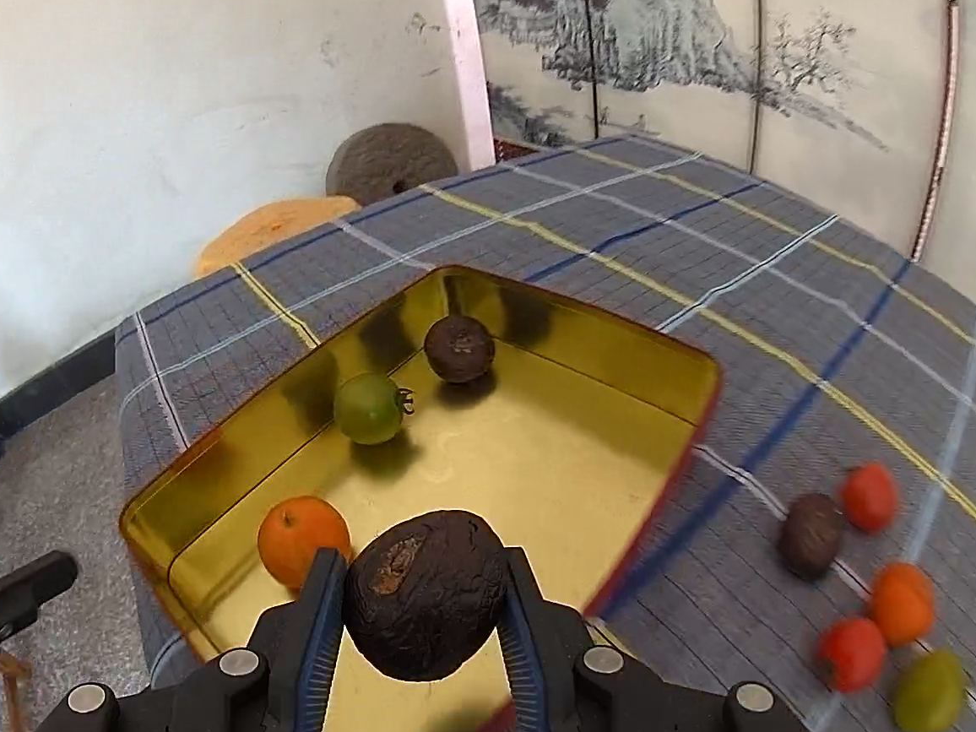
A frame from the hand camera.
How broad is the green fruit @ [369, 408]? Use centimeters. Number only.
4.0

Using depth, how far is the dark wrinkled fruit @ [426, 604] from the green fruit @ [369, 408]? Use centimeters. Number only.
16.2

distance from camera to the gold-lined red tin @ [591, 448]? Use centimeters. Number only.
25.0

